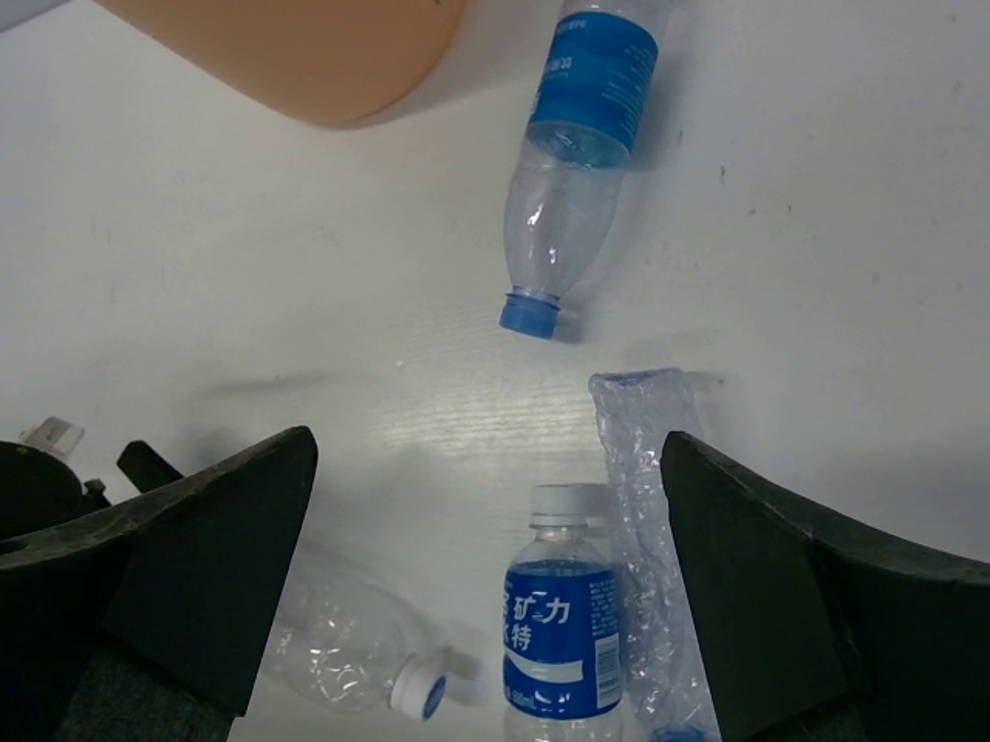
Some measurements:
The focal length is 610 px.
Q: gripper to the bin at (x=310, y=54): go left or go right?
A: left
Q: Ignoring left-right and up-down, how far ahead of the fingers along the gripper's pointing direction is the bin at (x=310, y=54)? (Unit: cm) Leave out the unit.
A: 29.6
